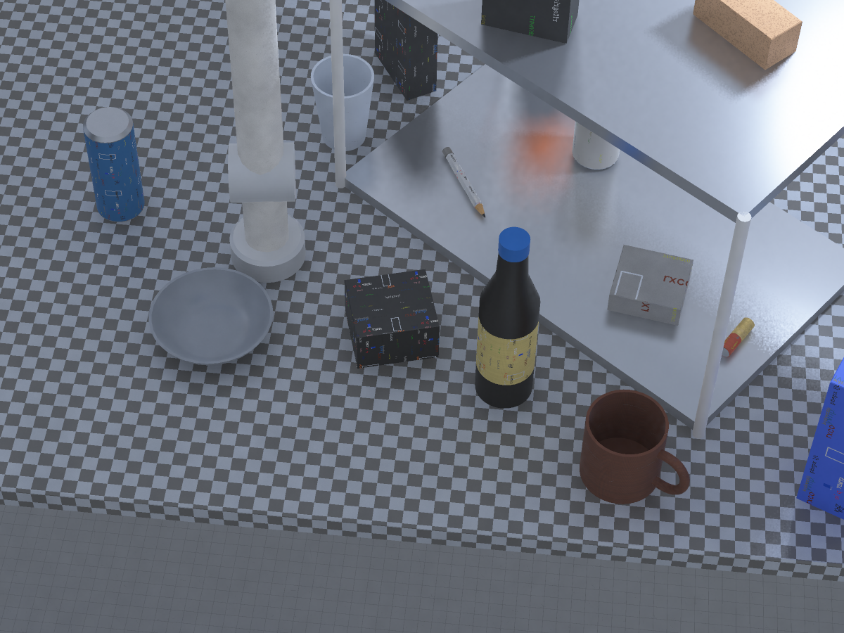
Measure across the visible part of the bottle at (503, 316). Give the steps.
Physical size ~ 5.9 cm
Edge pixels: (478, 315), (538, 319)
Size in the image = sqrt((538 - 478)**2 + (319 - 315)**2) = 60 px
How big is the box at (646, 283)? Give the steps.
Physical size ~ 7.7 cm
Edge pixels: (614, 276), (686, 292)
Size in the image = sqrt((686 - 614)**2 + (292 - 276)**2) = 74 px
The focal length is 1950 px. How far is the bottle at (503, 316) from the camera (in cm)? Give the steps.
Distance = focal length * physical size / size in the image = 1950 * 5.9 / 60 = 191.8 cm
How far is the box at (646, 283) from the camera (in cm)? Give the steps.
Distance = focal length * physical size / size in the image = 1950 * 7.7 / 74 = 202.9 cm
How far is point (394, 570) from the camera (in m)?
2.830
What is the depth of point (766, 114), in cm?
180.9
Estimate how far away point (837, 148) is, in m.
2.243
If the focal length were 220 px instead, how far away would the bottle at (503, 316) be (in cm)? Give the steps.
Distance = focal length * physical size / size in the image = 220 * 5.9 / 60 = 21.6 cm
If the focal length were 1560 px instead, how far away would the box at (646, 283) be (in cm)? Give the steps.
Distance = focal length * physical size / size in the image = 1560 * 7.7 / 74 = 162.3 cm
